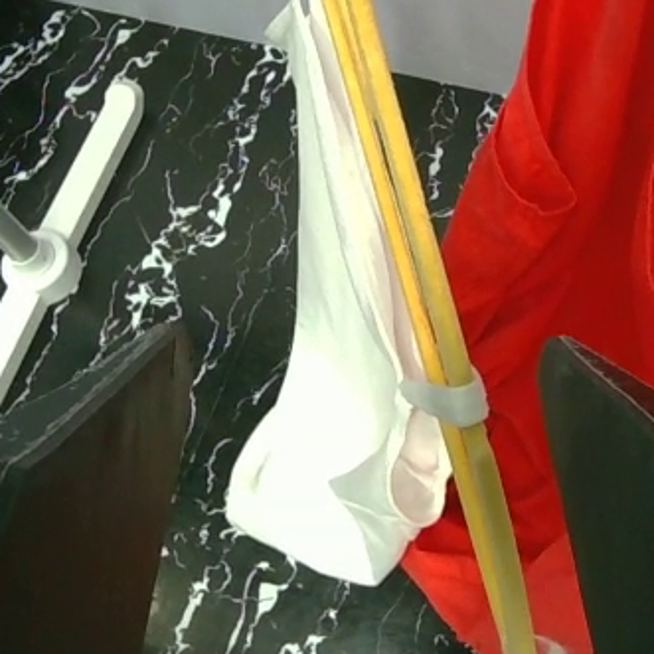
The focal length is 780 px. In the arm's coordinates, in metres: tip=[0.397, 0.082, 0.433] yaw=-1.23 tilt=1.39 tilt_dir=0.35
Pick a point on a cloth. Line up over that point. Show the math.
Cloth: pixel (591, 242)
Spot straight below the gripper: (409, 573)
Error right in the image ≈ 0.111 m
Error up in the image ≈ 0.159 m
Image right, in the arm's axes = (cos(yaw), sin(yaw)) = (cos(-1.23), sin(-1.23)) = (0.334, -0.942)
Image up, in the arm's axes = (-sin(yaw), cos(yaw)) = (0.942, 0.334)
Move = error right × image right + error up × image up = 0.111 × (0.334, -0.942) + 0.159 × (0.942, 0.334) = (0.187, -0.051) m
New position = tip + move = (0.397, 0.082) + (0.187, -0.051) = (0.584, 0.031) m
Distance to move = √(0.187² + (-0.051)²) = 0.194 m
Lined up before the move (within 0.02 m)? 0.194 ≥ 0.02, so no
